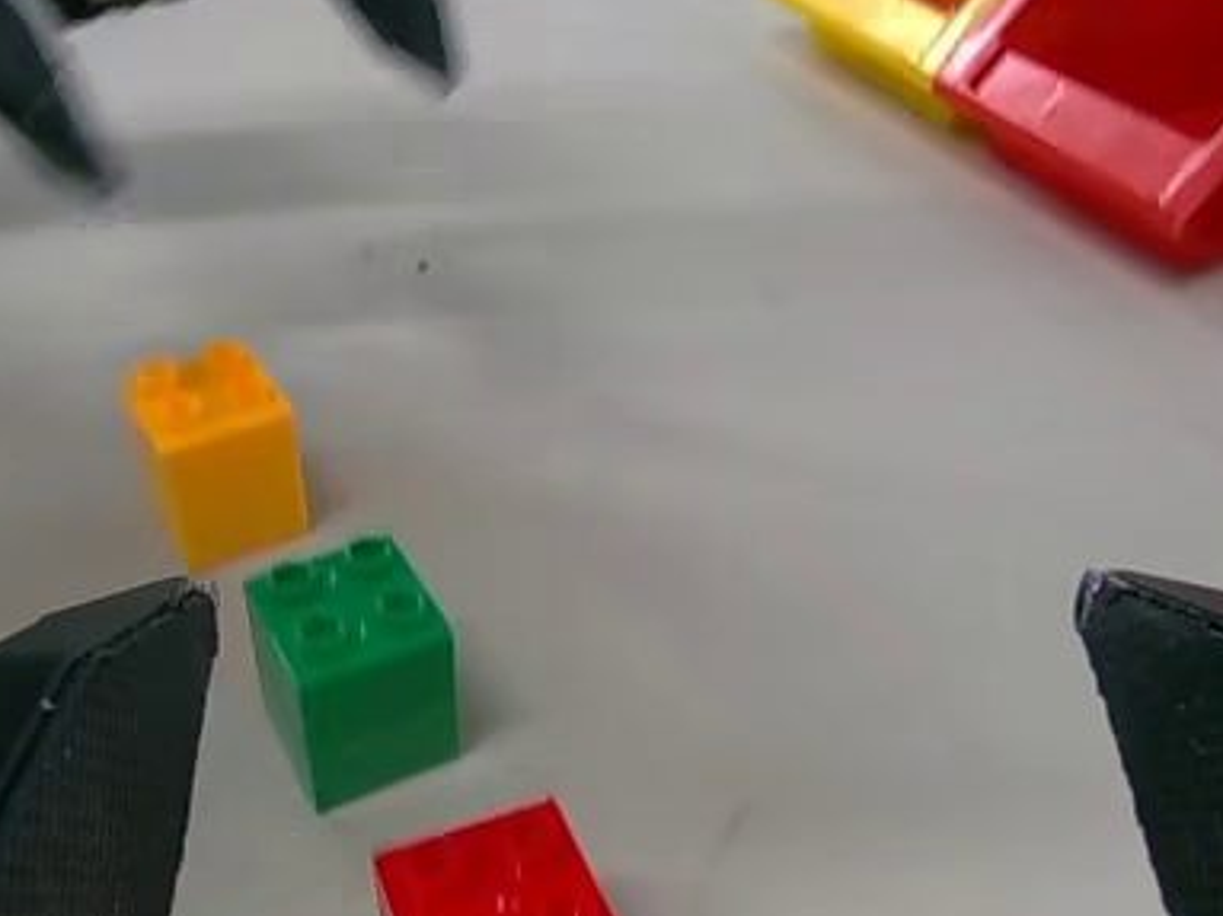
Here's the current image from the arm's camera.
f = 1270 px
- the yellow-orange cube at (215,422) size along longest axis: 4.5 centimeters
- farther from camera (the green cube at (349,630) vs the yellow-orange cube at (215,422)): the yellow-orange cube
- width of the yellow-orange cube at (215,422): 3.2 centimeters
- spatial distance the yellow-orange cube at (215,422) to the green cube at (349,630): 6.7 centimeters
